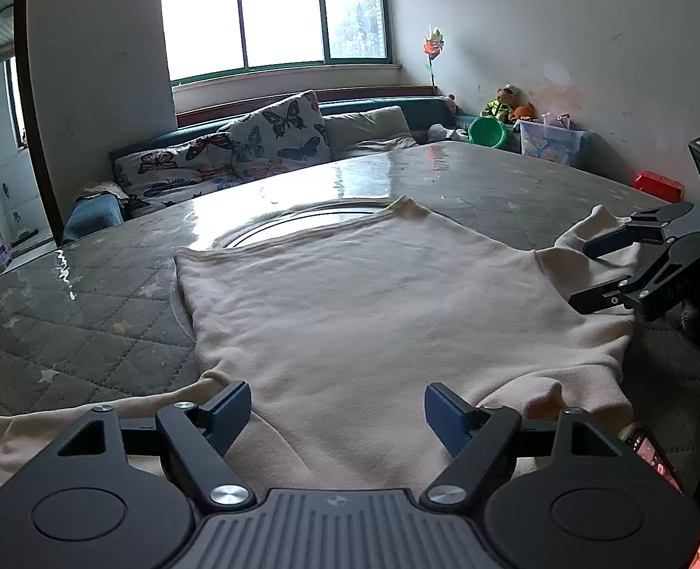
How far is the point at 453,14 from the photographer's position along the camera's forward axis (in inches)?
86.84

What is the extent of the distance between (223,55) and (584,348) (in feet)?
9.626

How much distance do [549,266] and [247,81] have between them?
269.3cm

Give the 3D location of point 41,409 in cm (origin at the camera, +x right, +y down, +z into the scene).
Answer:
(-21.6, 8.6, 18.3)

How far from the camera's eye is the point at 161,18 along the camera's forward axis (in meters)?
1.425

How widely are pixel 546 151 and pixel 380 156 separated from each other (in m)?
1.647

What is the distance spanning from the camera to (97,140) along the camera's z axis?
1522 mm

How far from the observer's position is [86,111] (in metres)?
1.423

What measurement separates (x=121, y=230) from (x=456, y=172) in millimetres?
554

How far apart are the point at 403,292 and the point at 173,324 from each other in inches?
7.16

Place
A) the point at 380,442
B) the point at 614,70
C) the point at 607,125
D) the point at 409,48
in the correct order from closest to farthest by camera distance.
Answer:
the point at 380,442 < the point at 614,70 < the point at 607,125 < the point at 409,48

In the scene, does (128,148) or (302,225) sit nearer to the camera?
(302,225)

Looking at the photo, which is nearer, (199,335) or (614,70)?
(199,335)

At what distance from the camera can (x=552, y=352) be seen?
8.07 inches

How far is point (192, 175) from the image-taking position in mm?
1635

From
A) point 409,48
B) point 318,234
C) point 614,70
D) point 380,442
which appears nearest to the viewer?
point 380,442

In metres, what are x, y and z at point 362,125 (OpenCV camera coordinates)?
(0.076, -0.938, 2.073)

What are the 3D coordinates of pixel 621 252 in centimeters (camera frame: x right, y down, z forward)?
(28.2, -3.6, 31.3)

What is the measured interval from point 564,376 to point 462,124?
267.2 centimetres

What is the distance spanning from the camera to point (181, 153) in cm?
160.1

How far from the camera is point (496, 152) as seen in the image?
780 millimetres

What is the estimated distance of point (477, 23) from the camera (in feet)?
6.849

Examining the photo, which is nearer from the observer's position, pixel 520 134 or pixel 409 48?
pixel 520 134
